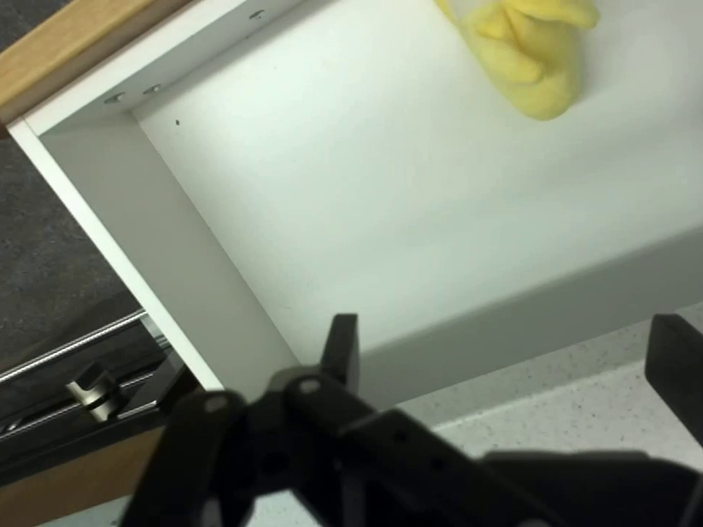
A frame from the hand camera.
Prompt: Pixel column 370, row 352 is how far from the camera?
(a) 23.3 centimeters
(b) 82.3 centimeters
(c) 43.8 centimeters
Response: c

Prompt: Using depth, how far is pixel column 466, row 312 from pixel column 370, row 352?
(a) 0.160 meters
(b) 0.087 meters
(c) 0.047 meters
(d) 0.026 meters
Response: b

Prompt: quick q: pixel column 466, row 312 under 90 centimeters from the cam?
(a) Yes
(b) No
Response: a

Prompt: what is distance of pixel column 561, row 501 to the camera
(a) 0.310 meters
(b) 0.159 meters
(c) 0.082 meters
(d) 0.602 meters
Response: c

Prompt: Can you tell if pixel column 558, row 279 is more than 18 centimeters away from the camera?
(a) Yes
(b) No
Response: a

